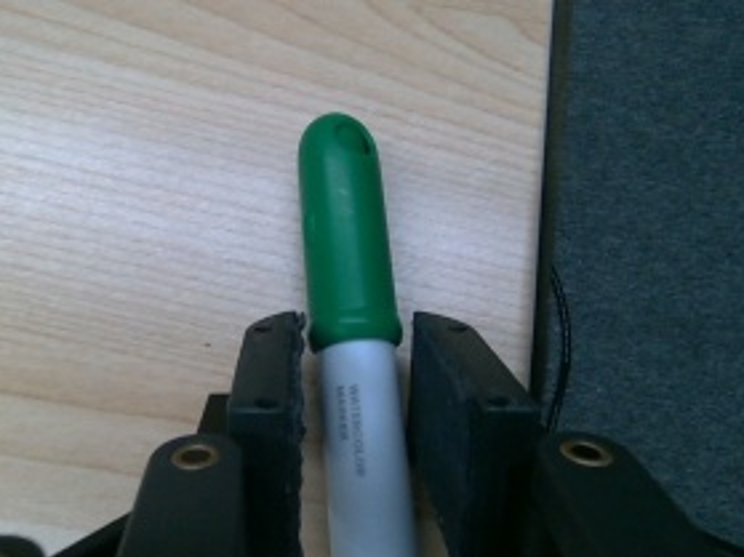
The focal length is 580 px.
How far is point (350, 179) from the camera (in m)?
0.092
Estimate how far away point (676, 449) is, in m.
0.768
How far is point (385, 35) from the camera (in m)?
0.135
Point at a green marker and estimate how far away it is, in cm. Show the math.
Pixel: (348, 251)
Opposite edges: (324, 381), (396, 375)
Size in pixels = √((396 − 324)² + (381 − 375)²) = 72 px
True size ≈ 1.1 cm
Depth = focal length × true size ÷ size in pixels = 580 × 1.1 ÷ 72 = 8.9 cm
